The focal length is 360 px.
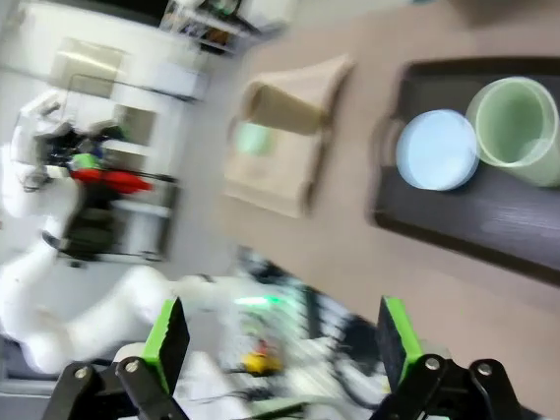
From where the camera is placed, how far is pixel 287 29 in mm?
2583

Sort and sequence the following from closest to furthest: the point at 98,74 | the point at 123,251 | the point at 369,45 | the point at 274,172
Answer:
the point at 369,45
the point at 274,172
the point at 98,74
the point at 123,251

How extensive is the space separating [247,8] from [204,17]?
439mm

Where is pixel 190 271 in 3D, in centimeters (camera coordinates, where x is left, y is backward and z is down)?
(87.0, -336.4, 60.2)

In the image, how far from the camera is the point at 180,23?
2835 mm

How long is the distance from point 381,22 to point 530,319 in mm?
602

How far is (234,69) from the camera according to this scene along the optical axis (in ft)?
10.76

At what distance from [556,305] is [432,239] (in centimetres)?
20.6

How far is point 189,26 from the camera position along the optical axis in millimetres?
3134

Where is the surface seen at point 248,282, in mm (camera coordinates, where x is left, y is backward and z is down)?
(94, -1054, 218)

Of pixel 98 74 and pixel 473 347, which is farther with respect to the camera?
pixel 98 74

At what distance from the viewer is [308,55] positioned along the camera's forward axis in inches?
33.04

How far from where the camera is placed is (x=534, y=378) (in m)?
0.34

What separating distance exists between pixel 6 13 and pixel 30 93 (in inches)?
40.57

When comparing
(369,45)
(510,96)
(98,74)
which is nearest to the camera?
(510,96)

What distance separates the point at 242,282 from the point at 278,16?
227.9cm

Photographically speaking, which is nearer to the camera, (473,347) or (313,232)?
(473,347)

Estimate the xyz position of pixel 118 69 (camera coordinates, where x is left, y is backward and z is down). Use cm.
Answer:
(189.6, -369.2, -166.2)

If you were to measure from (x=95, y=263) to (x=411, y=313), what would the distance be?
163.58 inches

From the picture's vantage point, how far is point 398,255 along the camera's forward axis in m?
0.56

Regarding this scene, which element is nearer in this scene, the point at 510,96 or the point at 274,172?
the point at 510,96

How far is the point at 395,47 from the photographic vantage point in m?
0.61

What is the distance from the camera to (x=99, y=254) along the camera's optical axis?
380.1cm
